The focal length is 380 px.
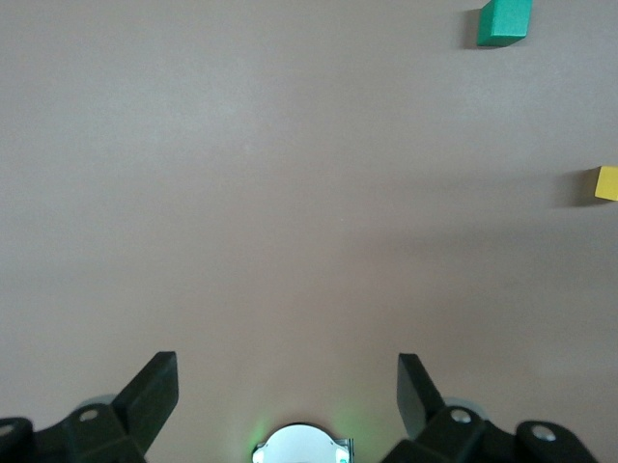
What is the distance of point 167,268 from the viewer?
2.169 feet

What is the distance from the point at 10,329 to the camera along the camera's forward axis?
2.307ft

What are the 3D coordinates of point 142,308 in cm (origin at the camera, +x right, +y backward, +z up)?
(-31.1, -68.3, -13.3)

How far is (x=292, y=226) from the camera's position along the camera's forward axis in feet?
2.079

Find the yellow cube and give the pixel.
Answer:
(606, 182)

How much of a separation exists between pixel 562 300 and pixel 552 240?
113 millimetres

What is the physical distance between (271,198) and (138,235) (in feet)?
0.802

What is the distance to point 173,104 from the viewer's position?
23.28 inches

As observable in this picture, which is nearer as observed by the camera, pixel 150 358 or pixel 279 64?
pixel 279 64

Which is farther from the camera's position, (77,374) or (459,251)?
(77,374)

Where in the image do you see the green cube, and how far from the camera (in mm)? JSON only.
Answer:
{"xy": [504, 24], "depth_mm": 506}

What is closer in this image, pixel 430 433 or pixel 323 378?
pixel 430 433

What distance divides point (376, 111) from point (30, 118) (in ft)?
1.835

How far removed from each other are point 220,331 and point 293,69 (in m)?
0.467

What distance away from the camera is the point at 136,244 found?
25.66 inches

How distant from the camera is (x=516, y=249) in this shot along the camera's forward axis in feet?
2.066

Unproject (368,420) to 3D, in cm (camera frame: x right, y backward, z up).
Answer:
(11.0, -72.5, -36.0)

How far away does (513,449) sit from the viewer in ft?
0.324

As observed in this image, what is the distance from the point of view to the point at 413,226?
2.054ft
